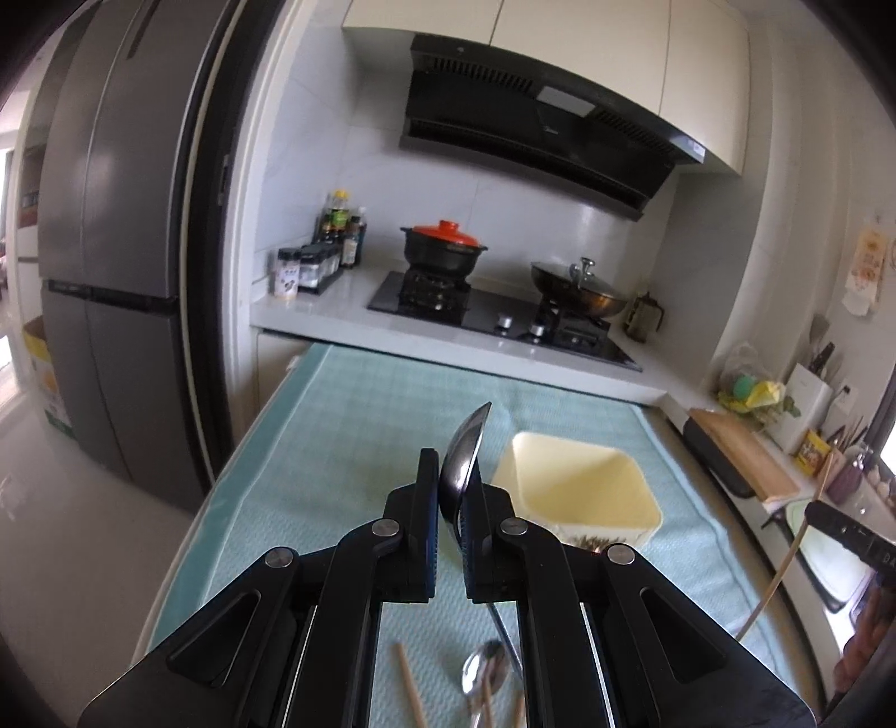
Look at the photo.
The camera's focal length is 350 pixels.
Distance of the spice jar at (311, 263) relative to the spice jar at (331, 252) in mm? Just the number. 133
